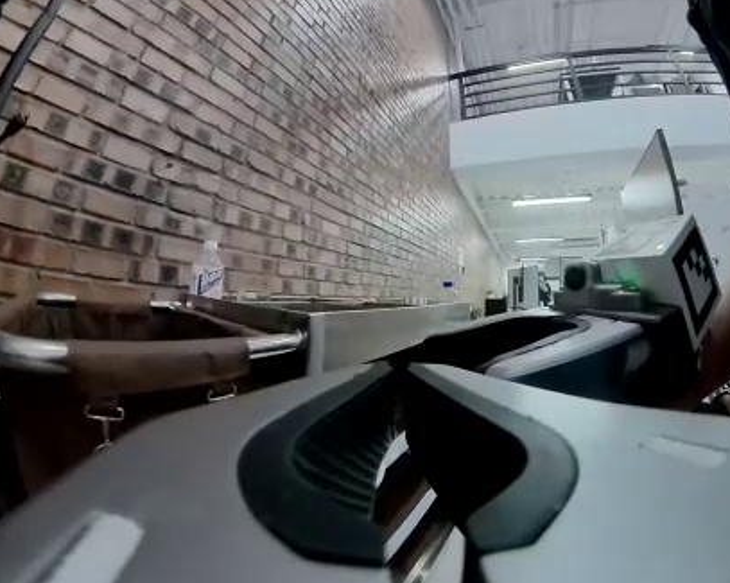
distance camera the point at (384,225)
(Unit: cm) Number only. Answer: 147.0
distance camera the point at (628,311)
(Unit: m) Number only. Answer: 0.121
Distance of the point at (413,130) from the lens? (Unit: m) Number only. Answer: 1.787
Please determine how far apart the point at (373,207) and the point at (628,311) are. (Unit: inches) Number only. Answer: 52.4
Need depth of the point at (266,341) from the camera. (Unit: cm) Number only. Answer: 29.3
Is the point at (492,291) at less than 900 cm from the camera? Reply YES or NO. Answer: YES
